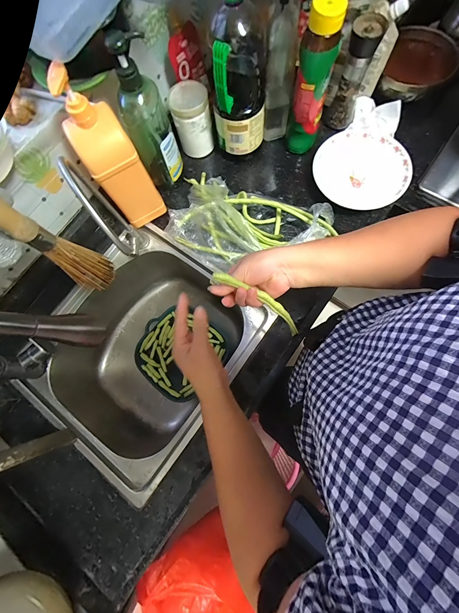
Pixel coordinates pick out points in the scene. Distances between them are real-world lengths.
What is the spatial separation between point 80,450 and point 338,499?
50.8 centimetres

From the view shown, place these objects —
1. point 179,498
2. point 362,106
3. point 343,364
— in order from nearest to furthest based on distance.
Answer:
point 343,364 → point 179,498 → point 362,106

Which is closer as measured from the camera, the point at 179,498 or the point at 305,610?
the point at 305,610

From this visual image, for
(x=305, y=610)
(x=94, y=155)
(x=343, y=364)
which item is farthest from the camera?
(x=94, y=155)

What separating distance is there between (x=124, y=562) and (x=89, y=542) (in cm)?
7.5

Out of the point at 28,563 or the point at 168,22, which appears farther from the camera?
the point at 168,22

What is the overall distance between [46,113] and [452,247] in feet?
2.05

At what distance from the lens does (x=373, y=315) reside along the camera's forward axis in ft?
1.10

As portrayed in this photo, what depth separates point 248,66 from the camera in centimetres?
44.5

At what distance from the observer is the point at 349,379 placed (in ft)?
0.84

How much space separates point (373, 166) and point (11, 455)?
0.86 m

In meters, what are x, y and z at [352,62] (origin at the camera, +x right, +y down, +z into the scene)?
(0.238, -0.472, 0.497)

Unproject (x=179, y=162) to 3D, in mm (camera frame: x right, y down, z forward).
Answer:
(-114, -328, 584)

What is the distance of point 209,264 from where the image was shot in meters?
0.56

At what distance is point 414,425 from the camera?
168 millimetres

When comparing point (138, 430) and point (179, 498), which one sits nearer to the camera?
point (179, 498)

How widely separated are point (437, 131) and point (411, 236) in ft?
1.76

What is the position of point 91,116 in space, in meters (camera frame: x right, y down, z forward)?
(-0.217, -0.298, 0.405)

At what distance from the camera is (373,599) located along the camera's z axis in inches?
5.78

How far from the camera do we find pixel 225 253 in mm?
540

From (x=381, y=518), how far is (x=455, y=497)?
0.04 m

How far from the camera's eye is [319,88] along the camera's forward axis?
19.12 inches

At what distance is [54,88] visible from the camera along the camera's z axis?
34.8 cm
